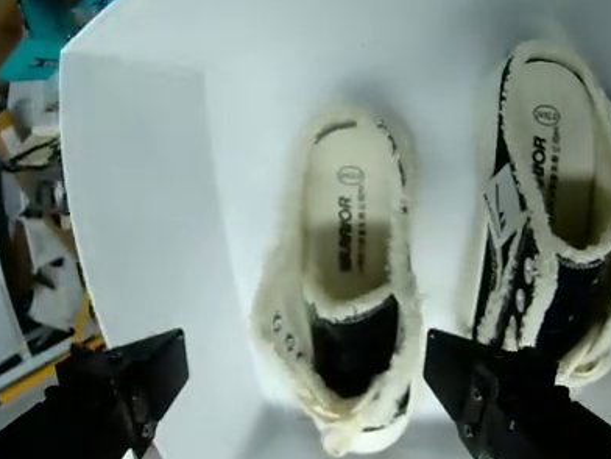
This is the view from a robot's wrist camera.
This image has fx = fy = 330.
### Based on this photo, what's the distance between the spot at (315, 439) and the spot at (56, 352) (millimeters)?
About 1809 mm

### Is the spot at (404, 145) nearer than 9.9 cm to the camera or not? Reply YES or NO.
NO

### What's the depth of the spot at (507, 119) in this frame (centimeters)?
About 14.2 cm

